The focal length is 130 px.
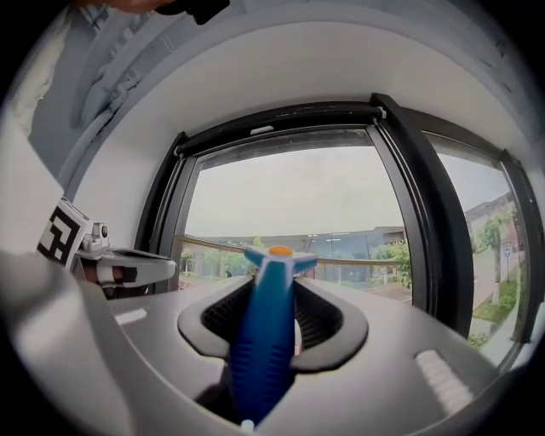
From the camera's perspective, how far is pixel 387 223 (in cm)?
28.2

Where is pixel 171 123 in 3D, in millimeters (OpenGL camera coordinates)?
(-483, 437, -427)

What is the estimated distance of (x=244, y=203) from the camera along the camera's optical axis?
0.413 metres

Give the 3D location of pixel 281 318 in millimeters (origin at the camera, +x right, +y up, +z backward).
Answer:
(4, -64, -68)

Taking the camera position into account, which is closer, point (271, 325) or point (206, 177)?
point (271, 325)

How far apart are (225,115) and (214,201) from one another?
0.374 m

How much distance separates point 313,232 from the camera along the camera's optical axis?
32.8 cm

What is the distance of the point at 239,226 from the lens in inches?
15.24

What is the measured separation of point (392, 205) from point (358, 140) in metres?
0.260

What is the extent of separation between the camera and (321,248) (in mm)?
310

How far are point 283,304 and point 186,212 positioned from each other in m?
0.533

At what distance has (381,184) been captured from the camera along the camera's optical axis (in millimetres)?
317

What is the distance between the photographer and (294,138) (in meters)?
0.439

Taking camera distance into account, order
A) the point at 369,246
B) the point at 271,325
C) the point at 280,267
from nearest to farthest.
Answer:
1. the point at 271,325
2. the point at 280,267
3. the point at 369,246

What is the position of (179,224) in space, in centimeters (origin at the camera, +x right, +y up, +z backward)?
(-36.9, -3.3, -43.2)

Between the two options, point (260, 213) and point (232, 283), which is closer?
point (232, 283)

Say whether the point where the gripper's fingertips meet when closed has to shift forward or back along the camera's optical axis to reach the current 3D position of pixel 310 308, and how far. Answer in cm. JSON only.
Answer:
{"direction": "back", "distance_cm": 3.4}

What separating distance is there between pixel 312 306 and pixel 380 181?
42.2cm

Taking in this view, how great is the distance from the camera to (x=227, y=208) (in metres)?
0.423

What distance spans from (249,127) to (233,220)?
31.0 centimetres

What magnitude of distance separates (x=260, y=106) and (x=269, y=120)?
0.153 m

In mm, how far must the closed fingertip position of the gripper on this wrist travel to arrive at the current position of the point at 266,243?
244

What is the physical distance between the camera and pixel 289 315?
0.071 meters

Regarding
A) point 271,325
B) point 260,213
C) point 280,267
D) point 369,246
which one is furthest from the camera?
point 260,213

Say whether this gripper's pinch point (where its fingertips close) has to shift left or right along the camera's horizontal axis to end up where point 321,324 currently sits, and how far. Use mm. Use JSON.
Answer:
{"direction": "right", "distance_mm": 35}

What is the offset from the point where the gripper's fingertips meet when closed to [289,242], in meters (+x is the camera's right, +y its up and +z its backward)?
(0.048, -0.017, -0.229)

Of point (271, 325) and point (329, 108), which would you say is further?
point (329, 108)
